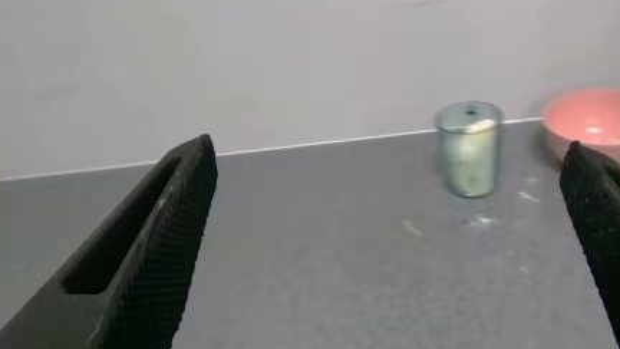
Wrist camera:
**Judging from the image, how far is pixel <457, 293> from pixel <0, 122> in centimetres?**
94 centimetres

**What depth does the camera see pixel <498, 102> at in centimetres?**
73 centimetres

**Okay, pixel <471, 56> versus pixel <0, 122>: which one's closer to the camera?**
Pixel <471, 56>

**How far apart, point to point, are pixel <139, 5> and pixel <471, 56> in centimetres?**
54 centimetres

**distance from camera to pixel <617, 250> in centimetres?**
9 centimetres

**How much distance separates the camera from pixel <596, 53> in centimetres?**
66 centimetres

